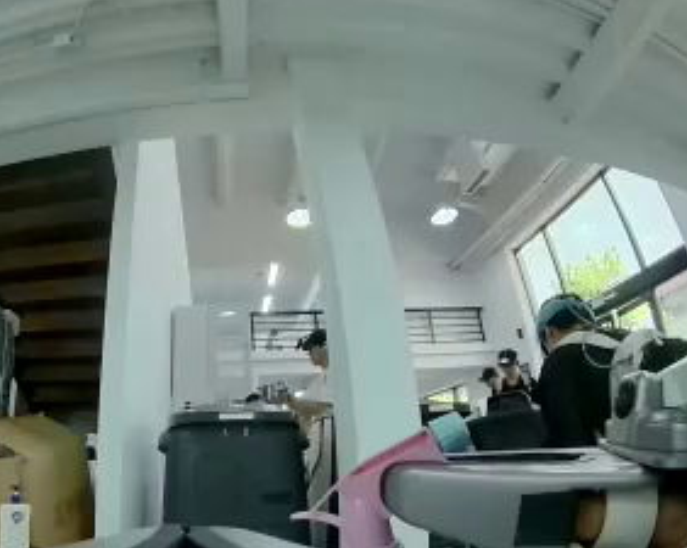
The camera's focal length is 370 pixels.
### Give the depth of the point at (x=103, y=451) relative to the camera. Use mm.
I'd estimate 969 mm.

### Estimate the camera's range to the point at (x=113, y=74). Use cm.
Roughly 148.6 cm.

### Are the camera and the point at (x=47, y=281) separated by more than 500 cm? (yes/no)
no

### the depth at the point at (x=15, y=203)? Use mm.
It's roughly 1653 mm from the lens.

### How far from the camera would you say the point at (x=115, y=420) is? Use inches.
40.6 in.

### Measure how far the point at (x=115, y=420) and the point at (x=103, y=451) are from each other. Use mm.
approx 125 mm

